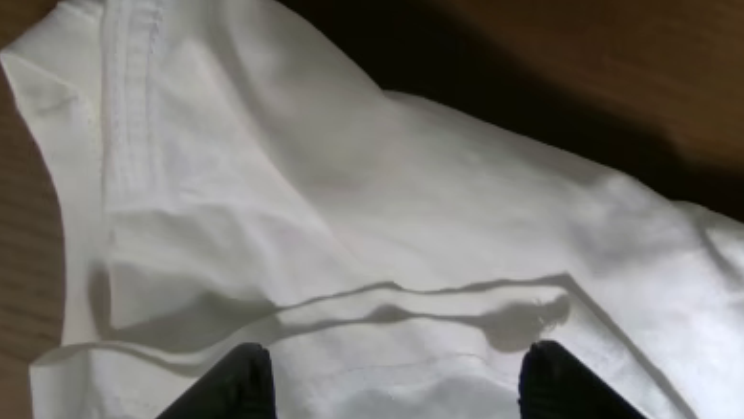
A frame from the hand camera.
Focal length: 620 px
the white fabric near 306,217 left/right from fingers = left by 24 mm
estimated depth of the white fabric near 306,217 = 165 mm
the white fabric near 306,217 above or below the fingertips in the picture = above
